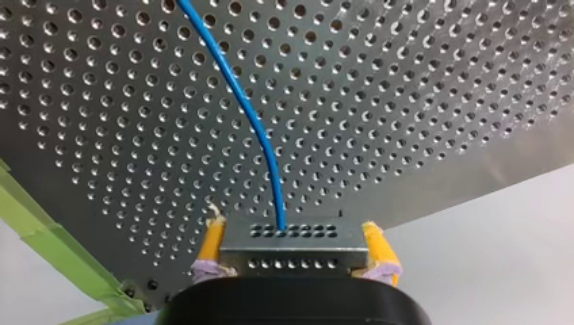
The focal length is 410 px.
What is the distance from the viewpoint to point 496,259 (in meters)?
0.468

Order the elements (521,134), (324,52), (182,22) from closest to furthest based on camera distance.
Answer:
(182,22) < (324,52) < (521,134)

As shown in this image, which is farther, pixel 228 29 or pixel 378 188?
pixel 378 188

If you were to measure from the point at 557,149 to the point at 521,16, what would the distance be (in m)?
0.143

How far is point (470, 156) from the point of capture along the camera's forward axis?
14.76 inches

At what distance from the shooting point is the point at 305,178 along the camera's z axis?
37.3cm

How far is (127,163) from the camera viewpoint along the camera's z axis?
1.134 ft

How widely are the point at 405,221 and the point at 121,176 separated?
0.907 feet

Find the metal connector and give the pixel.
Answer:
(291, 257)

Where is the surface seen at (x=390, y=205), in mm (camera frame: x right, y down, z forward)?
(101, 31, 403)

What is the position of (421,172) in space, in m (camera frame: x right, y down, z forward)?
(0.124, -0.001, 0.381)

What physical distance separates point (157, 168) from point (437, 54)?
0.246 meters

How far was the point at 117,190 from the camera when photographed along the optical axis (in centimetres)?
36.1

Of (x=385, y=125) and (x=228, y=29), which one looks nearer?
(x=228, y=29)

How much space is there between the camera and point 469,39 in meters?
0.310

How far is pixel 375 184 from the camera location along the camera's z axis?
38.5cm

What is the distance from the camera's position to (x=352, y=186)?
1.257 feet

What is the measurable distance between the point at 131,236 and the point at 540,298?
50.3 centimetres
